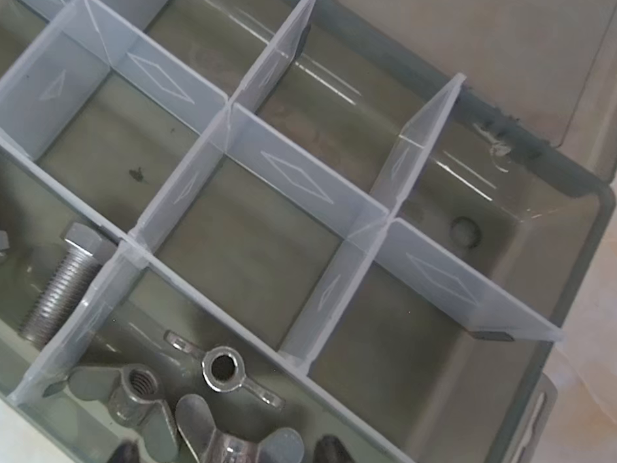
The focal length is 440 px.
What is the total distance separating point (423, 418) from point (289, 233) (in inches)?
3.85

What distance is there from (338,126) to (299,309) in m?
0.090

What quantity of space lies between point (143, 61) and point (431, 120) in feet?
0.398

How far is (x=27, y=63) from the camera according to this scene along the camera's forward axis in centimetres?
14.8

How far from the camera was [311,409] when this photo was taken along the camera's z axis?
20.3 cm

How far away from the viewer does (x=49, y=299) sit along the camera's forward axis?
6.56 inches

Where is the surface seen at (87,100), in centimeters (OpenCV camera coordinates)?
(-11.1, -6.2, 20.3)

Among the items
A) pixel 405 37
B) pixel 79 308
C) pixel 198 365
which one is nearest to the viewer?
pixel 79 308

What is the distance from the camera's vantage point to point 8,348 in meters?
0.170

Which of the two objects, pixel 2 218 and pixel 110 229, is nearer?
pixel 110 229

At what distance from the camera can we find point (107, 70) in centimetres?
20.3

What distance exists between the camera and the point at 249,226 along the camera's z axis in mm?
212

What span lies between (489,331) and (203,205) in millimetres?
138

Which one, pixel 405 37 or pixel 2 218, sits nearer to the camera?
pixel 2 218

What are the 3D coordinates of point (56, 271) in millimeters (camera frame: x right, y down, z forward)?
(-107, 16, 171)

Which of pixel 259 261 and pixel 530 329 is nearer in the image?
pixel 530 329

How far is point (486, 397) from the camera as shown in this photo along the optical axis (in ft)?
0.634

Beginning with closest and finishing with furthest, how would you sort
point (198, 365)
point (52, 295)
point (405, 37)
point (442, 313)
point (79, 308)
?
1. point (79, 308)
2. point (52, 295)
3. point (198, 365)
4. point (442, 313)
5. point (405, 37)

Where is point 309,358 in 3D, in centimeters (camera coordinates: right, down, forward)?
(-0.1, 4.0, 15.3)

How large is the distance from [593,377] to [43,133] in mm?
282

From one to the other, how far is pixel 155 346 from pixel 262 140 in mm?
99

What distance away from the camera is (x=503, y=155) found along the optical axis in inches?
8.58

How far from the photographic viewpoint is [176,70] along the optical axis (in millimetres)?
165
